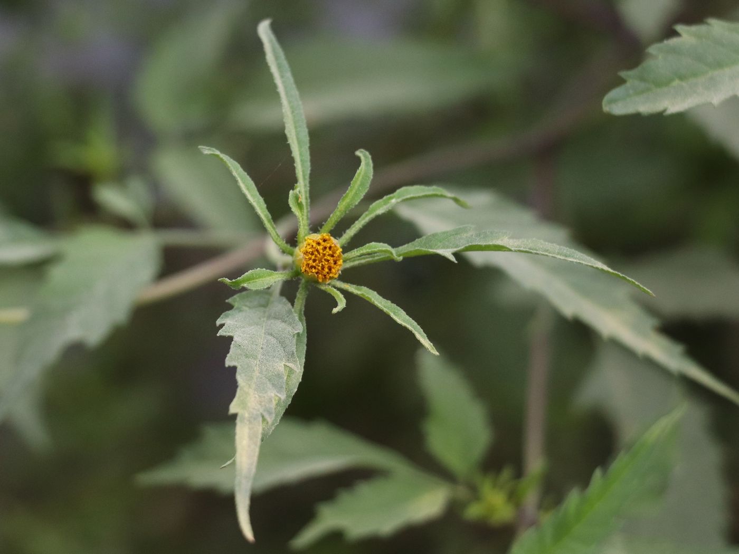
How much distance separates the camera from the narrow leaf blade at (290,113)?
I'd say 6.2 inches.
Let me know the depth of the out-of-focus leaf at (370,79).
12.1 inches.
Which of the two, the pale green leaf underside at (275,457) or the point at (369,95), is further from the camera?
The more distant is the point at (369,95).
